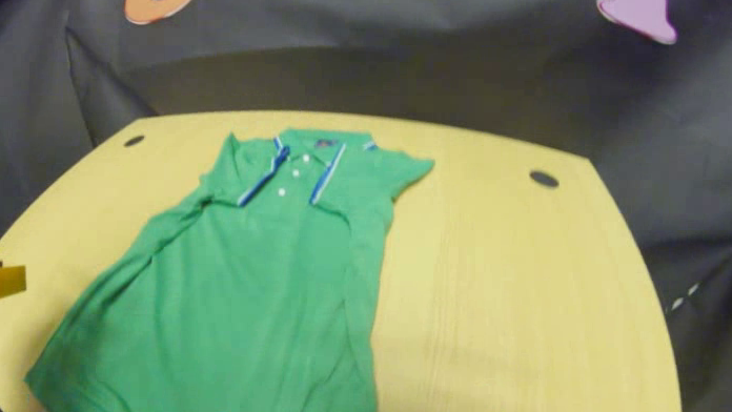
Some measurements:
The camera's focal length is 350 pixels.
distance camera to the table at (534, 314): 287 mm
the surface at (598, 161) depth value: 582 mm
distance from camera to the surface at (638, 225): 537 mm
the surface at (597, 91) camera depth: 476 mm
